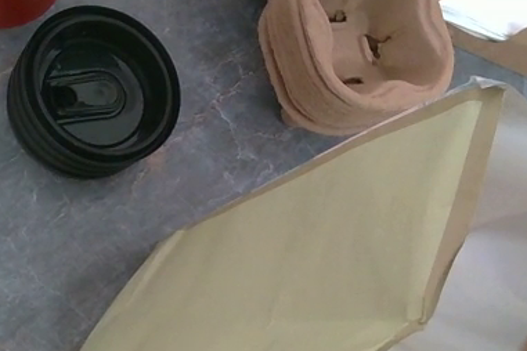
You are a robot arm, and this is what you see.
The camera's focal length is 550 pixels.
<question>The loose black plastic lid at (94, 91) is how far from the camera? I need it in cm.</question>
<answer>31.1</answer>
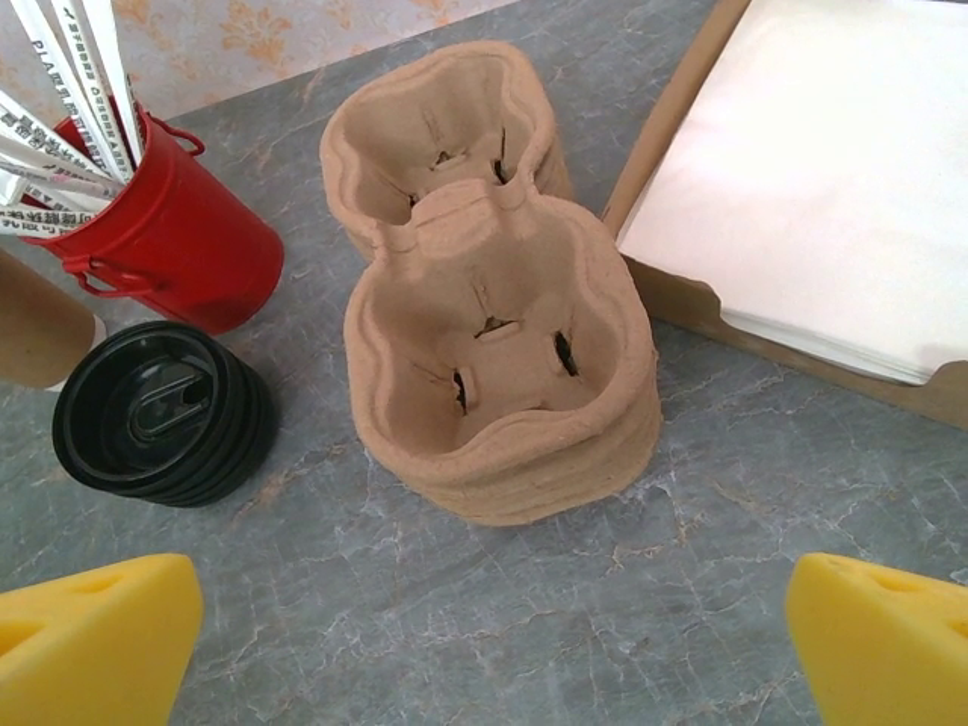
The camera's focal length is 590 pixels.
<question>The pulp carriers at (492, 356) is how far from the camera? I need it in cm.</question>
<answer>24.7</answer>
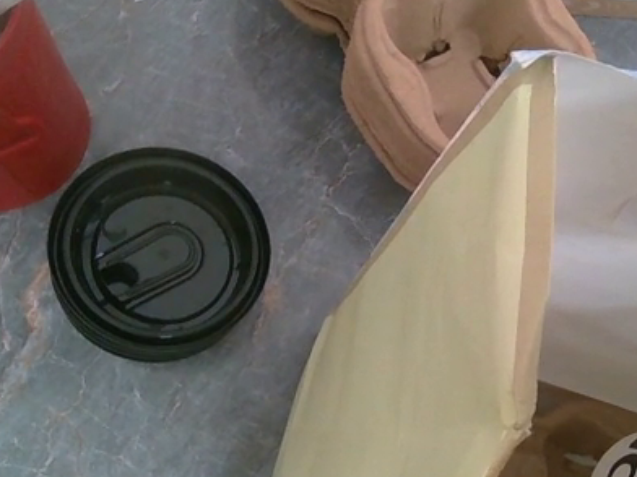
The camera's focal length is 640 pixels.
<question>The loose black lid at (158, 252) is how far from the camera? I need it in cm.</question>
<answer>28.6</answer>
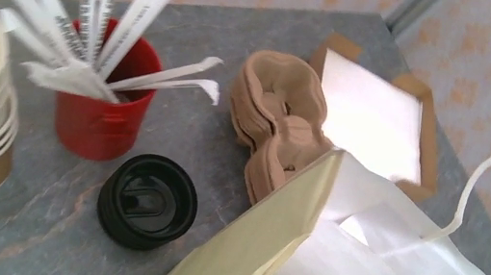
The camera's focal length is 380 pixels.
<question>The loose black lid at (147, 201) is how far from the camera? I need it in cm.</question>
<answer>37.9</answer>
